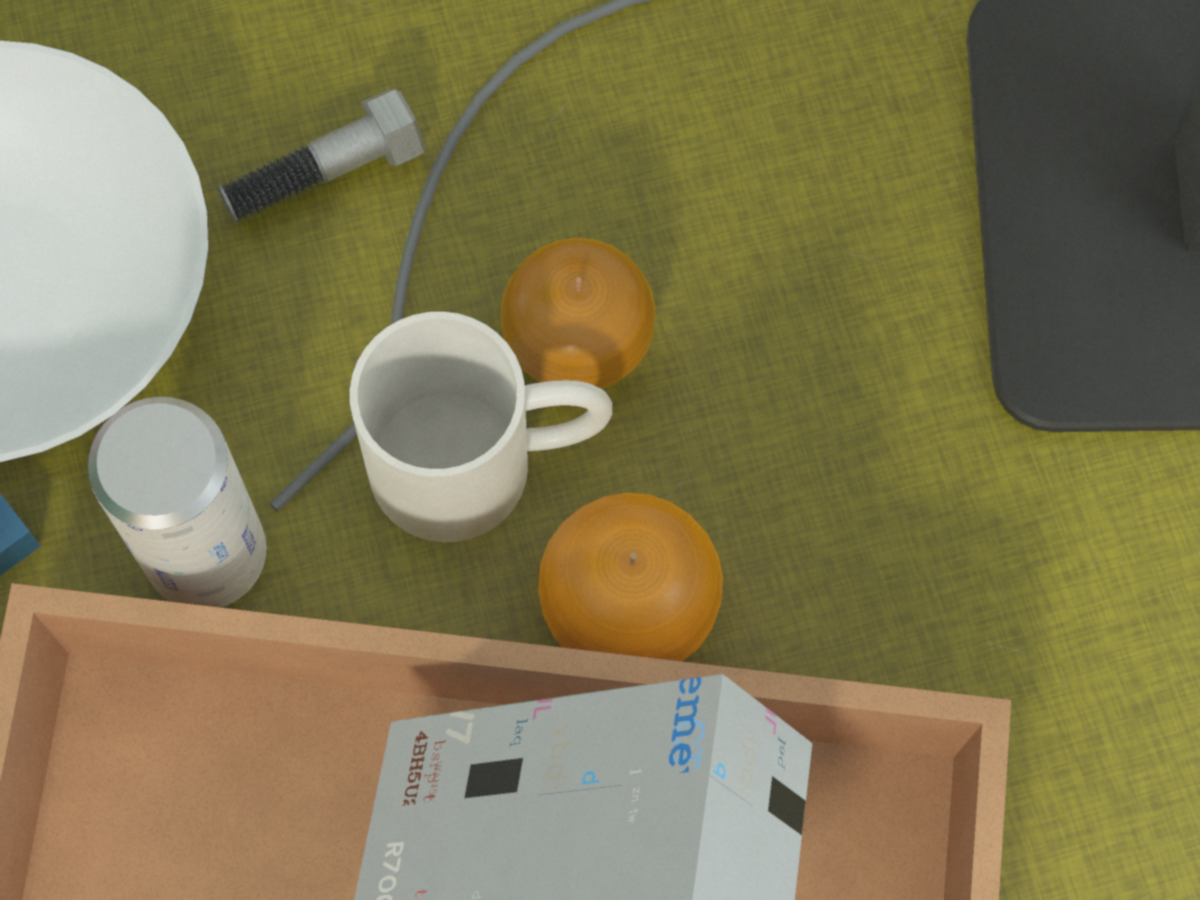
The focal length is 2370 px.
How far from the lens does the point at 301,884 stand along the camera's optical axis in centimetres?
98.2

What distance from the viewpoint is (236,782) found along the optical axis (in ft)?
3.262

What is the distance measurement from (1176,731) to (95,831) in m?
0.458

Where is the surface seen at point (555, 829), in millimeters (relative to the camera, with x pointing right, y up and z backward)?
(-16, -136, -851)

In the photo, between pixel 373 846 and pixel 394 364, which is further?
pixel 394 364

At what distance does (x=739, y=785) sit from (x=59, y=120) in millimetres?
457

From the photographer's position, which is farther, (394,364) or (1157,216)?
(1157,216)

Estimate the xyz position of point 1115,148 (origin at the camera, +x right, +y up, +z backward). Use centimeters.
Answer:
(23.6, 13.8, -108.4)

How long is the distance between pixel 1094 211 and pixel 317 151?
1.154 ft

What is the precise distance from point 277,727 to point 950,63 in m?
0.436

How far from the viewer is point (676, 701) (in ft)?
2.781

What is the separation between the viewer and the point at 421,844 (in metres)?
0.886

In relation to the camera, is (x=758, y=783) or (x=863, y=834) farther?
(x=863, y=834)

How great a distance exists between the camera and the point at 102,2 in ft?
3.641

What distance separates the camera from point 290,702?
1.005m

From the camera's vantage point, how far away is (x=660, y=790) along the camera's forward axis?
32.75 inches

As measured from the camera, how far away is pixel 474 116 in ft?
3.580
